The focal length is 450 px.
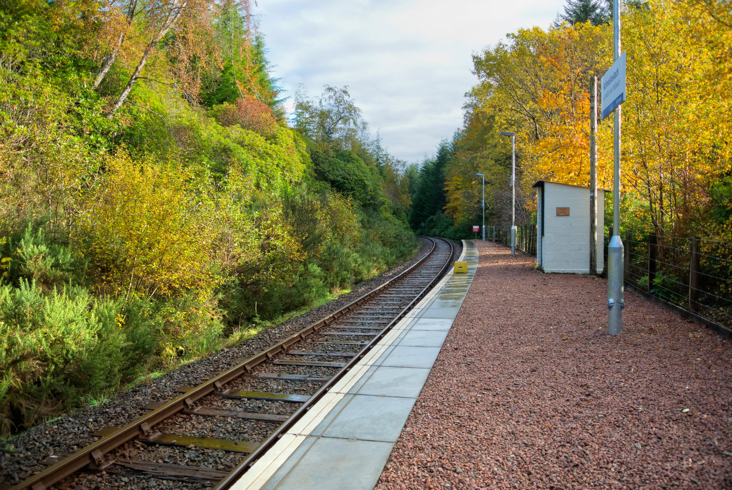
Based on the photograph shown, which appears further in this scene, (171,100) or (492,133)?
(492,133)

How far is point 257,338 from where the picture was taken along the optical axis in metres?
9.50

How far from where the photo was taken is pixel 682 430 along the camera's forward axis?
4.23 metres

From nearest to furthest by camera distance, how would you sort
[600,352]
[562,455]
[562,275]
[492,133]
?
[562,455] → [600,352] → [562,275] → [492,133]

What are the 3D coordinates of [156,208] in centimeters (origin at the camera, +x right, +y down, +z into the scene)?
(-374, -66, 811)

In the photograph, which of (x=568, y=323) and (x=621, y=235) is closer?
(x=568, y=323)

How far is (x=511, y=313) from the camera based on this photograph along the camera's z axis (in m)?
10.2

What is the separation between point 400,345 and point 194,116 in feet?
45.1

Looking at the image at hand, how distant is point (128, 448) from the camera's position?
4680 millimetres

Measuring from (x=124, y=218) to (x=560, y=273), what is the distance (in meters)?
14.5

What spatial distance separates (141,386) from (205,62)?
44.8 feet

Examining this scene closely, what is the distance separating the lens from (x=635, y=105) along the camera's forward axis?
1195cm

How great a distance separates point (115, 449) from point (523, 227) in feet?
98.0

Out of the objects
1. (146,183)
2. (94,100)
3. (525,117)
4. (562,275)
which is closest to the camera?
(146,183)

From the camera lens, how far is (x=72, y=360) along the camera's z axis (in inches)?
240

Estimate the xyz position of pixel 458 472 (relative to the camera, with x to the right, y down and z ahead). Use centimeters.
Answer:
(79, 194, 387)

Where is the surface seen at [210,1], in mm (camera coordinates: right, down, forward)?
(-5003, -7826, 14594)

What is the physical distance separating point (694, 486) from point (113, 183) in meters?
9.12

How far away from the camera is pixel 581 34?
2267 cm

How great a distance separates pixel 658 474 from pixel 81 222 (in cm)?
940

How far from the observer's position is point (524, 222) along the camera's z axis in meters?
36.6

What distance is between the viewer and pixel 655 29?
36.9ft

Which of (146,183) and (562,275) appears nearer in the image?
(146,183)
